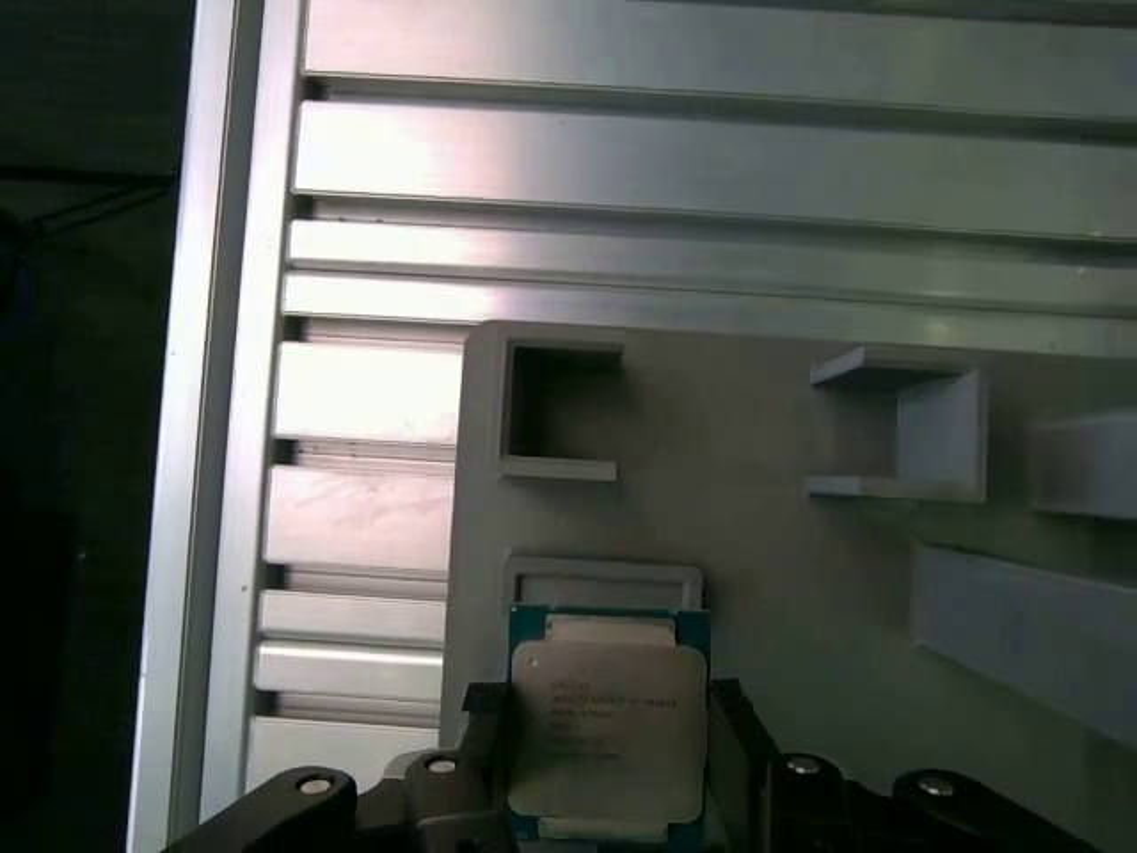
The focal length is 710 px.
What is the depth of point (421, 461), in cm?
22.6
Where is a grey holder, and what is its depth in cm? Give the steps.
Position in the image: (937, 400)
Edge pixels: (895, 497), (901, 355)
Span in the image = sqrt((901 - 895)^2 + (497 - 355)^2) = 142 px
Physical span ≈ 3.6 cm
Distance from the camera = focal length * physical span / span in the image = 710 * 3.6 / 142 = 18.0 cm
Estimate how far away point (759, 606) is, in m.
0.21
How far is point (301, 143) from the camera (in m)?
0.23
